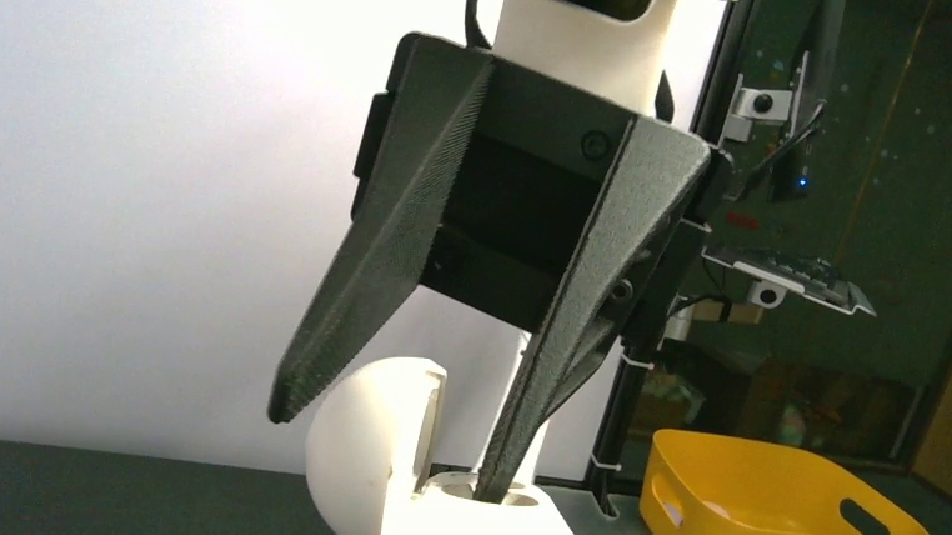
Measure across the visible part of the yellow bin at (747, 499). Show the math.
Real size ~ 32.9 cm
Edges: (642, 494), (880, 494)
Apparent size = 880 - 642 = 238 px
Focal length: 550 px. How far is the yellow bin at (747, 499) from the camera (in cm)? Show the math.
Depth = focal length * real size / apparent size = 550 * 32.9 / 238 = 76.0 cm
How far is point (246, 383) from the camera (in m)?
0.664
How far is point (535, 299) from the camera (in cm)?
16.5
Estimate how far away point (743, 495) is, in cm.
79.3
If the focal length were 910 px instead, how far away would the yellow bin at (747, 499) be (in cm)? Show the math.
Depth = focal length * real size / apparent size = 910 * 32.9 / 238 = 125.8 cm
